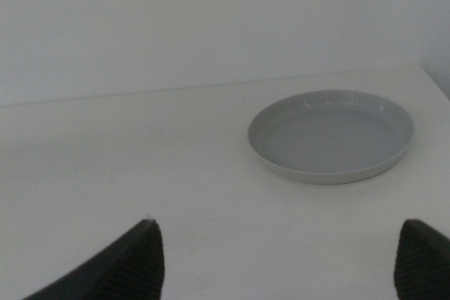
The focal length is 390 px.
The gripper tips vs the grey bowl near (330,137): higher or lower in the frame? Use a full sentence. The gripper tips are lower in the frame.
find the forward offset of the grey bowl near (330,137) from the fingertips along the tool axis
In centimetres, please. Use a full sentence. The forward distance from the fingertips along the approach axis to the grey bowl near (330,137) is 32.7 cm.
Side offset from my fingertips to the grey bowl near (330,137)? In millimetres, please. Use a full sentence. Compared with the fingertips, the grey bowl near (330,137) sits off to the side by 75 mm right.
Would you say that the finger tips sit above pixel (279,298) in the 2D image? Yes.
